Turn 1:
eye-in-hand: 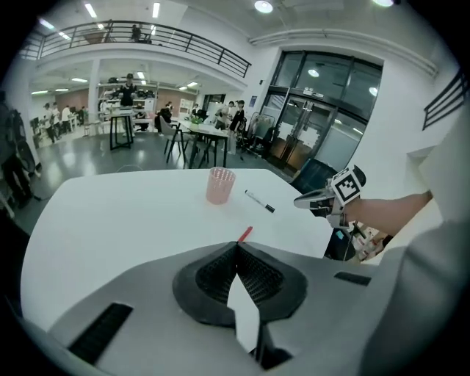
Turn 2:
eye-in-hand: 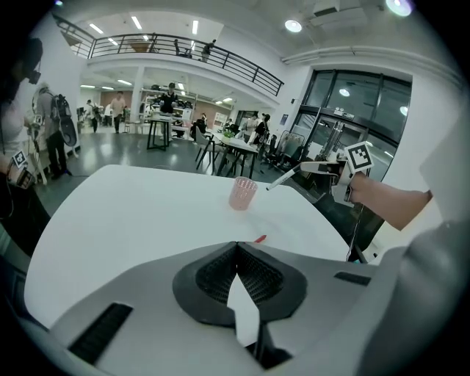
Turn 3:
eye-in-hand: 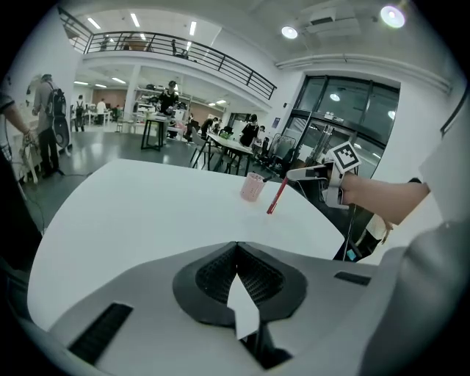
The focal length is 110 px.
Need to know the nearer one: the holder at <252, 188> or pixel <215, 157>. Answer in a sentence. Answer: The holder at <252, 188> is the nearer one.
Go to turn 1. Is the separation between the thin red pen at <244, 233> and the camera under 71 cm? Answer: Yes
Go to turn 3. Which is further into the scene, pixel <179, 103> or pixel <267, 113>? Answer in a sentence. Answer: The more distant is pixel <267, 113>.
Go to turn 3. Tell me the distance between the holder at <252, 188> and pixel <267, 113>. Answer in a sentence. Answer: I'd say 540.1 cm.
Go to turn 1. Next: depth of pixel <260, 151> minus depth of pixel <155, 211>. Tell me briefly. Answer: 379.0 cm more distance.
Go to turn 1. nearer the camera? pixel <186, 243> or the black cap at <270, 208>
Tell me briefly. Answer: Should be pixel <186, 243>.
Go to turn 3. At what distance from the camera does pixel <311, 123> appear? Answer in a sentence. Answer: Its depth is about 316.9 cm.
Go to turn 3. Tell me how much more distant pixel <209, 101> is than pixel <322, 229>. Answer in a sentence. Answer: My estimate is 410.5 cm.
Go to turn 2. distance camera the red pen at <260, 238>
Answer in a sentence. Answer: The camera is 31.5 cm from the red pen at <260, 238>.
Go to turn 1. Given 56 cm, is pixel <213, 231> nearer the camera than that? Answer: Yes
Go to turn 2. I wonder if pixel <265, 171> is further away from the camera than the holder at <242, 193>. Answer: Yes
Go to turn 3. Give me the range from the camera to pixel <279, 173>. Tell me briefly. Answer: Estimated at 413.5 cm.
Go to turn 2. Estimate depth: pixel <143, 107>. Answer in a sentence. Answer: I'd estimate 255.6 cm.
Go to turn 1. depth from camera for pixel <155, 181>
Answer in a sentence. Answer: It's roughly 36.4 cm from the lens.
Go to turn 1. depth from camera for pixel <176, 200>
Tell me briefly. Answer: Maybe 32.9 cm.
